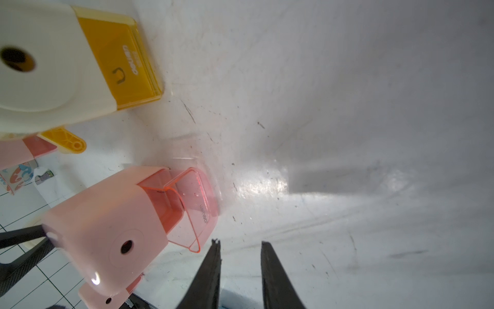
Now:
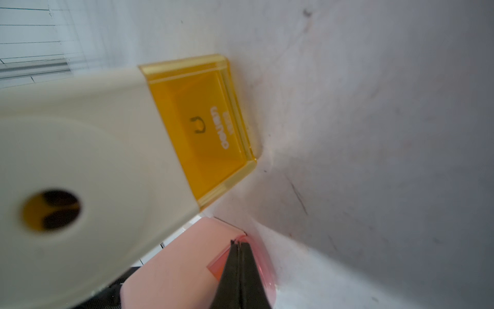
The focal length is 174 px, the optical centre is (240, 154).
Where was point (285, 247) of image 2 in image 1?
[190, 160]
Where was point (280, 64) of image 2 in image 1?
[164, 24]
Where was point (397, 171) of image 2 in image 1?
[219, 75]
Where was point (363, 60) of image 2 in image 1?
[195, 20]
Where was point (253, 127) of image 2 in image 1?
[157, 69]
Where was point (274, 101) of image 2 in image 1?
[165, 47]
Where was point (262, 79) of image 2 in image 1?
[157, 34]
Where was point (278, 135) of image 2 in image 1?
[171, 71]
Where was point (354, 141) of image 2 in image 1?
[202, 63]
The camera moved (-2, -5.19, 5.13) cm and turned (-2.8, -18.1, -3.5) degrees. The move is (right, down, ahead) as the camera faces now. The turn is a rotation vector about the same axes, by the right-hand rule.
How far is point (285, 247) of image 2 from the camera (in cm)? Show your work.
Same point in image 1: (190, 160)
Lens distortion: small, but non-square pixels can throw off triangulation
Estimated depth ≈ 9.6 cm
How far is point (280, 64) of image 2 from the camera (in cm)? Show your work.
Same point in image 1: (164, 24)
Lens distortion: small, but non-square pixels can throw off triangulation
Estimated depth ≈ 5.6 cm
